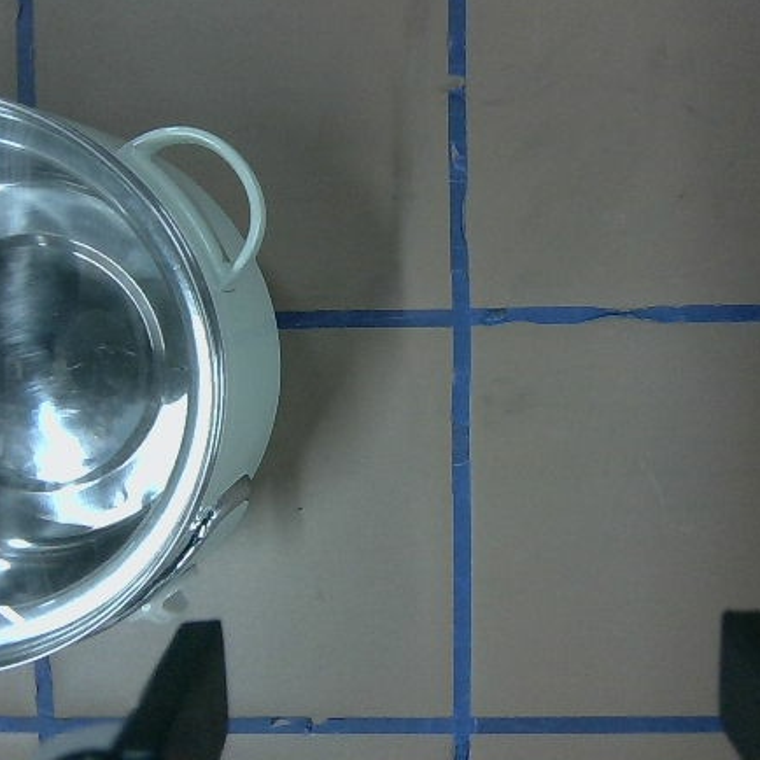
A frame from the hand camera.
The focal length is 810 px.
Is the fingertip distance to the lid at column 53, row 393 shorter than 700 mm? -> yes
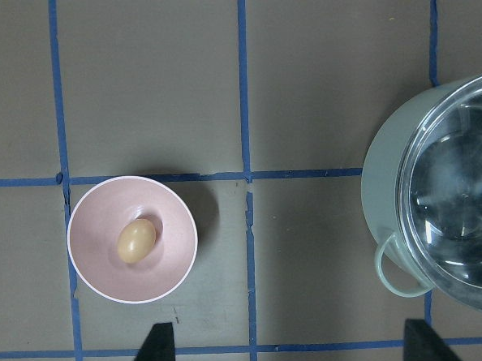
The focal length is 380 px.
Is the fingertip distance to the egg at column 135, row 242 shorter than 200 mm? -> no
